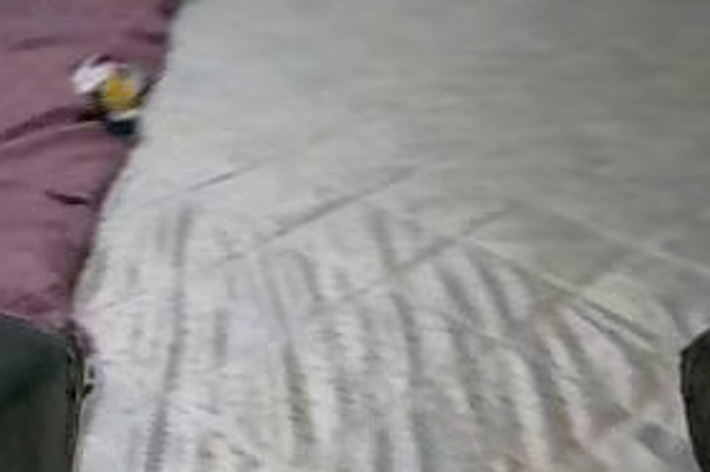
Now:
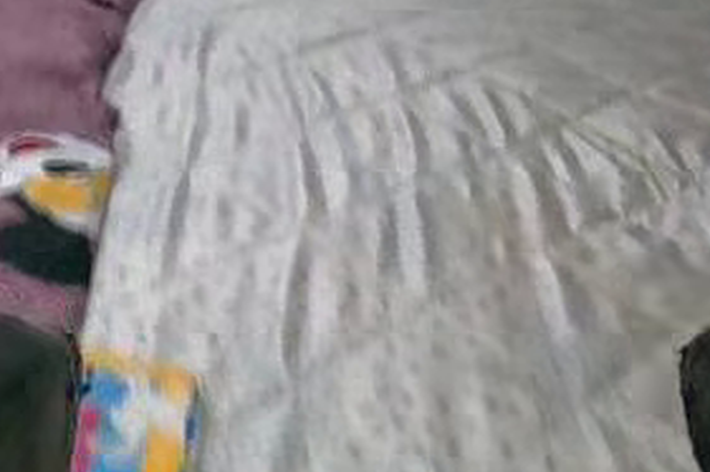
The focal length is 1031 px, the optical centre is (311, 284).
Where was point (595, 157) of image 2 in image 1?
[598, 340]
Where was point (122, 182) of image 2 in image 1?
[93, 427]
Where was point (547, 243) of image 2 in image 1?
[553, 462]
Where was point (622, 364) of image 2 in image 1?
out of view
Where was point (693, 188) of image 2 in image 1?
hidden
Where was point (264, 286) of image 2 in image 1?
out of view
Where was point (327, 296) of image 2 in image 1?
out of view
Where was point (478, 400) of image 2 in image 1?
out of view
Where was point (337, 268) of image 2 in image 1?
out of view
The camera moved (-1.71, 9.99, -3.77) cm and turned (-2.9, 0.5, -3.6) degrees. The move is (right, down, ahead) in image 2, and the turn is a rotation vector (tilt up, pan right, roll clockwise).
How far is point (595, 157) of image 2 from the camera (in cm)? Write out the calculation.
Same point in image 1: (598, 340)
Lens distortion: small
Without the rotation = (598, 340) rotated by (2.9, -0.5, 3.6) degrees = (585, 305)
Parallax in y = 305 - 157 = 148 px
Pixels from centre = 305 - 284 = 21 px
Depth = (focal length * move down - pixels from centre * move ahead) / parallax = (1031 * 9.99 - 21 * (-3.77)) / 148 = (10299.69 - (-79.17)) / 148 = 10378.86 / 148 = 70.1 cm
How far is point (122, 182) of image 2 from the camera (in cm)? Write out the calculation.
Same point in image 1: (93, 427)
Lens distortion: small
Without the rotation = (93, 427) rotated by (2.9, -0.5, 3.6) degrees = (78, 360)
Parallax in y = 360 - 182 = 178 px
Pixels from centre = 360 - 284 = 76 px
Depth = (focal length * move down - pixels from centre * move ahead) / parallax = (1031 * 9.99 - 76 * (-3.77)) / 178 = (10299.69 - (-286.52)) / 178 = 10586.21 / 178 = 59.5 cm
